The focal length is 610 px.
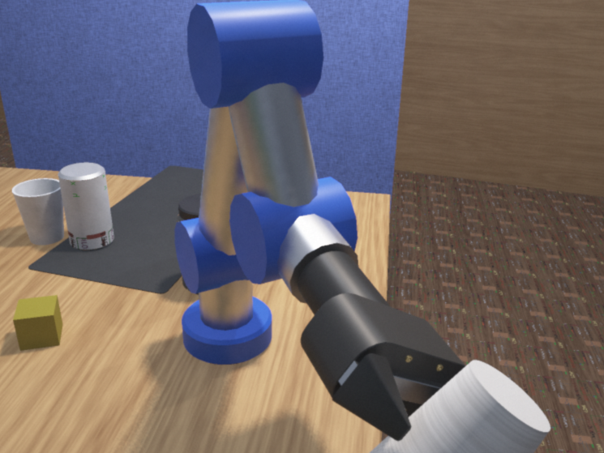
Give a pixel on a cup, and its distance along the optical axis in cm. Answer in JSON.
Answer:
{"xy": [40, 210], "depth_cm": 92.7}

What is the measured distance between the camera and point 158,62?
4.766 feet

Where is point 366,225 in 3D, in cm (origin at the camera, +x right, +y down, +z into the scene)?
(10.8, -0.1, 103.9)

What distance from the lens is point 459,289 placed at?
8.344 feet

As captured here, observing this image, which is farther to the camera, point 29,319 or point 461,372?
point 29,319

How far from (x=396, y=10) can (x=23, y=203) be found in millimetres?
858

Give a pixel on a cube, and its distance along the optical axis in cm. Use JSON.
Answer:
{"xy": [38, 322], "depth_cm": 71.6}

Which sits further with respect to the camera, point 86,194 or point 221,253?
point 86,194

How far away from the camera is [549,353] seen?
2.171 m

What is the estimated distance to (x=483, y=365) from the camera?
0.375 meters

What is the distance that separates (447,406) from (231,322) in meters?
0.392

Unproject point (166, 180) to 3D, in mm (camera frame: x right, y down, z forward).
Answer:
(-264, -90, 1201)

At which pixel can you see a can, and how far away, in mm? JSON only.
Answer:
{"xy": [86, 206], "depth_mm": 906}

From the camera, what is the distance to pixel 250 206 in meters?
0.518

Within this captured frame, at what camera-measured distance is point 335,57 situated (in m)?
1.389

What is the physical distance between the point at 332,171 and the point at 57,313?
88.7 centimetres

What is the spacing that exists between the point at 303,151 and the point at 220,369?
30.4cm

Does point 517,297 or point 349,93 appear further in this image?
point 517,297

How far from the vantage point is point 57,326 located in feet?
2.417

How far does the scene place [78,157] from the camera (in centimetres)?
159.4
